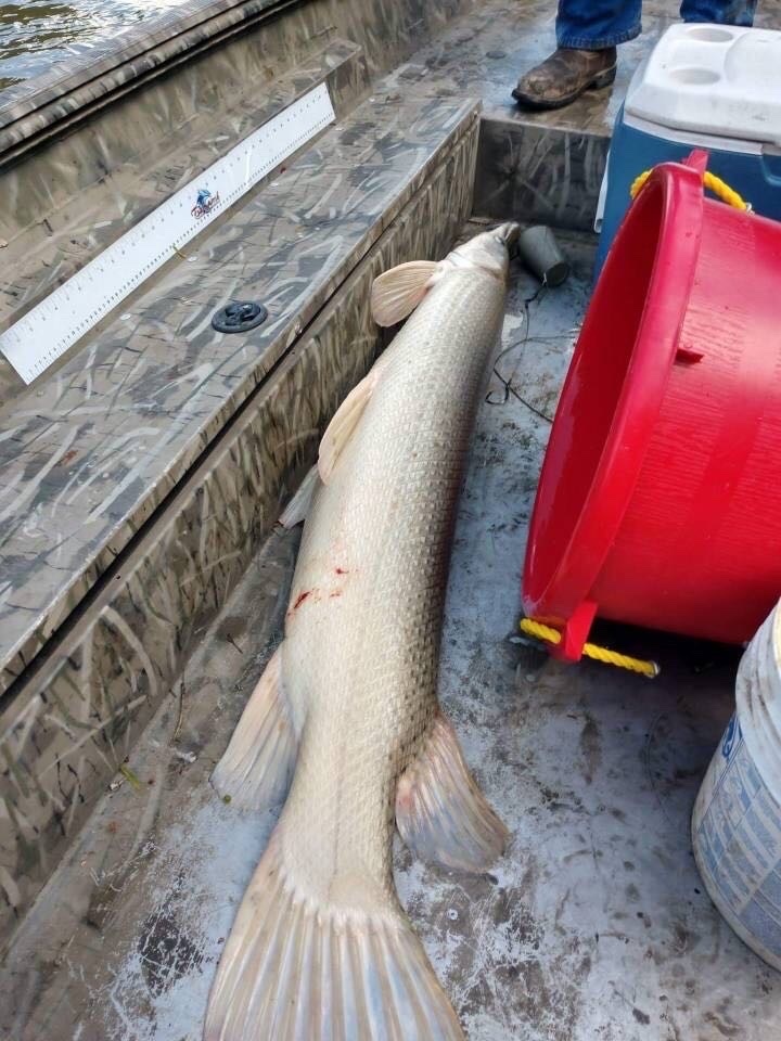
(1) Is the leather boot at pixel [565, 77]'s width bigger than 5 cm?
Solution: Yes.
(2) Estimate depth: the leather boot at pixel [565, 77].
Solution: 220.2 cm or so.
